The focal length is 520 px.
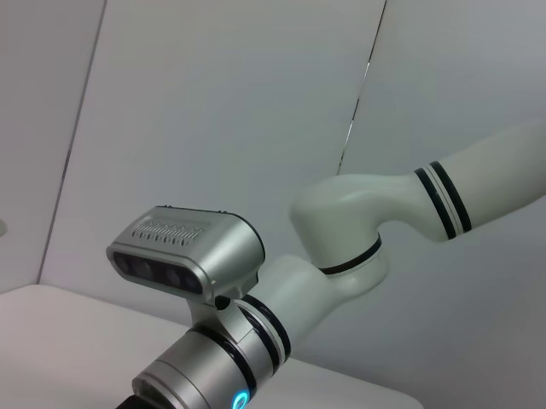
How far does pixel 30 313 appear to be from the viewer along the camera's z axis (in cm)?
66.4

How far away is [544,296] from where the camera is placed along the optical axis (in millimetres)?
712

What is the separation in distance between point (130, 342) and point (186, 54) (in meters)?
0.408

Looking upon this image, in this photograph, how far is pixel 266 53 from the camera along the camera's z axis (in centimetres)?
74.8

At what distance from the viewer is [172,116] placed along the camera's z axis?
2.493ft

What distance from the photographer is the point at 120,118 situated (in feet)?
2.501

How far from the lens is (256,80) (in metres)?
0.751

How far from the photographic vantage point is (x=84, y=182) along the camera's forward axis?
77.0cm

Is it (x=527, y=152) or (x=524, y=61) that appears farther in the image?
(x=524, y=61)

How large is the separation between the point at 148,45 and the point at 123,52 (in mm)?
37

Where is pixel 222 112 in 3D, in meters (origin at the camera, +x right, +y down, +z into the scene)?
(-0.065, -0.140, 0.756)

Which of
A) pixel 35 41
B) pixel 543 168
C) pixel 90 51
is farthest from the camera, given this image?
pixel 90 51

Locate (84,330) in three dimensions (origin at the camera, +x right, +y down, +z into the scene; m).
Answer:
(-0.229, 0.154, 0.659)

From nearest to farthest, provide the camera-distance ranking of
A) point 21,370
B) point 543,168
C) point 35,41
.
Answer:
1. point 543,168
2. point 21,370
3. point 35,41

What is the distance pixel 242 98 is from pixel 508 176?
44.3 cm

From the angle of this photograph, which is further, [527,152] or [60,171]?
[60,171]

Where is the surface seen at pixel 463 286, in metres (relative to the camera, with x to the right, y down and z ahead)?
(0.272, 0.110, 0.726)

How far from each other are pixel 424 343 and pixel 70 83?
61.3 centimetres

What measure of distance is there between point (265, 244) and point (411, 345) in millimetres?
251

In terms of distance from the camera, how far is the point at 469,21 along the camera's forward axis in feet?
2.312

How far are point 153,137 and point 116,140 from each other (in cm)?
5.4

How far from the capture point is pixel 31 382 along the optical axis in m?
0.502

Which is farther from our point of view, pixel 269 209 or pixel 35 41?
pixel 269 209
